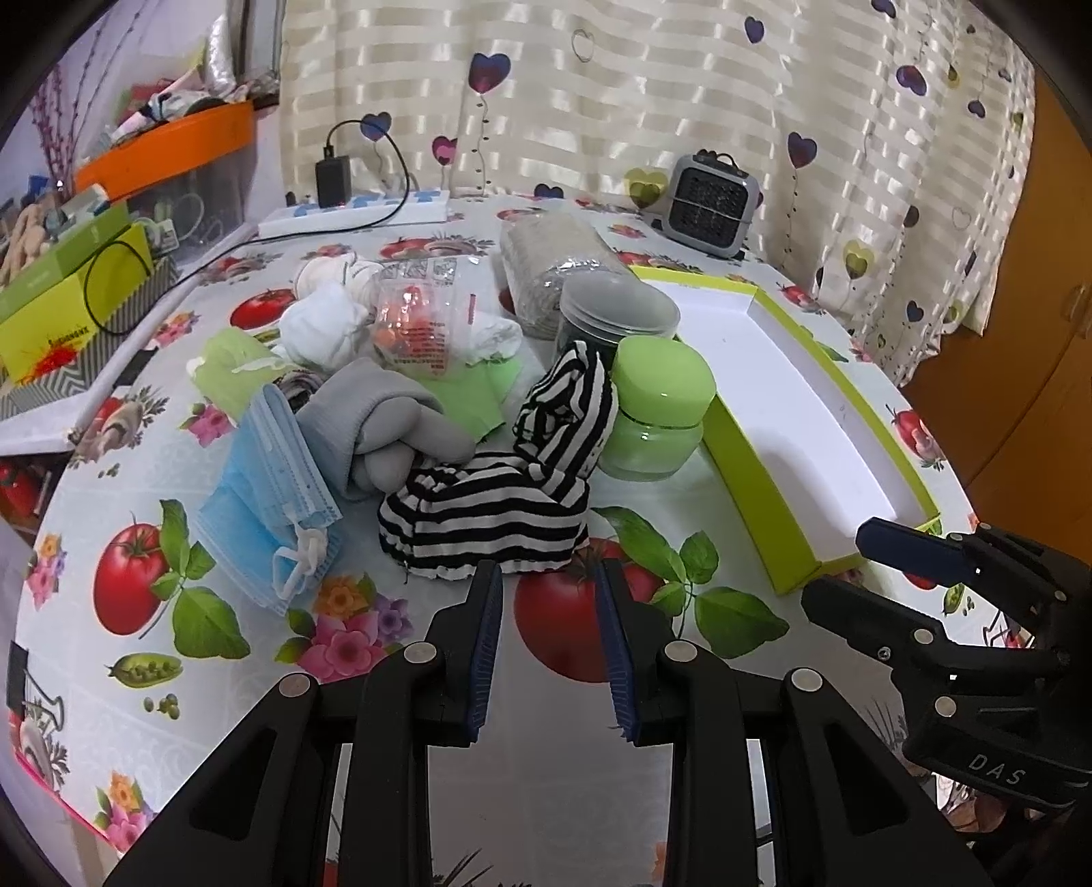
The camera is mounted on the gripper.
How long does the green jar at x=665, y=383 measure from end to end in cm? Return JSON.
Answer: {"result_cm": 7.3}
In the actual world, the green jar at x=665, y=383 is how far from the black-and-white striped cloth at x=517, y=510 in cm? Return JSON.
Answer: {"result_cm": 8.5}
